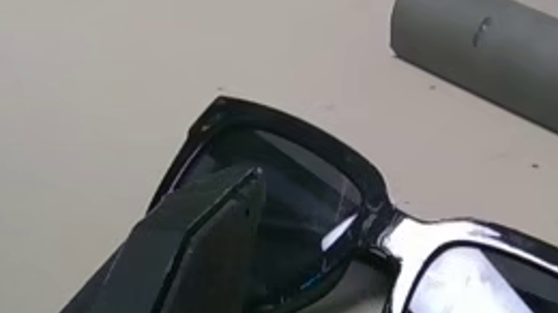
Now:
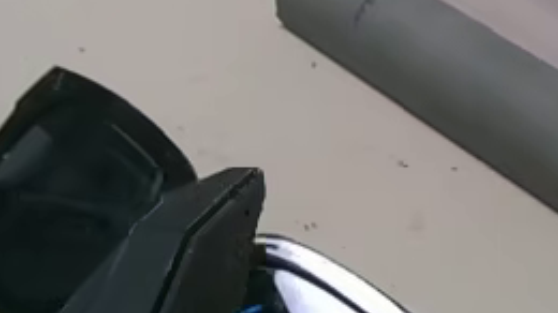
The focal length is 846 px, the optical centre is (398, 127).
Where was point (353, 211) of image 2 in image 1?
[503, 207]
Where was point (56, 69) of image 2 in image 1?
[221, 98]
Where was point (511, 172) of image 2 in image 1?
out of view
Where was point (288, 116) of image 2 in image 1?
[422, 132]
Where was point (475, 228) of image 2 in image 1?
out of view
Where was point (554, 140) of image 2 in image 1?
out of view
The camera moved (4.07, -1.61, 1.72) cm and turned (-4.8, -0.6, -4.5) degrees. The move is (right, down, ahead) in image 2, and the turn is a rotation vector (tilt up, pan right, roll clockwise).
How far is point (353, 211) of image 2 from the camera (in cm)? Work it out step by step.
In image 1: (503, 207)
Lens distortion: small
Without the rotation = (503, 207) rotated by (4.8, 0.6, 4.5) degrees = (508, 144)
Shift in x = 508 - 353 = 155 px
Pixels from centre = 508 - 398 = 110 px
Depth = (focal length · move right - pixels from centre · move ahead) / shift = (846 · 4.07 - 110 · 1.72) / 155 = (3443.22 - 189.2) / 155 = 3254.02 / 155 = 21.0 cm
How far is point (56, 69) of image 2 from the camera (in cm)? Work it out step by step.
In image 1: (221, 98)
Lens distortion: small
Without the rotation = (221, 98) rotated by (4.8, 0.6, 4.5) degrees = (235, 13)
Shift in x = 235 - 56 = 179 px
Pixels from centre = 235 - 398 = -163 px
Depth = (focal length · move right - pixels from centre · move ahead) / shift = (846 · 4.07 - (-163) · 1.72) / 179 = (3443.22 - (-280.36)) / 179 = 3723.58 / 179 = 20.8 cm
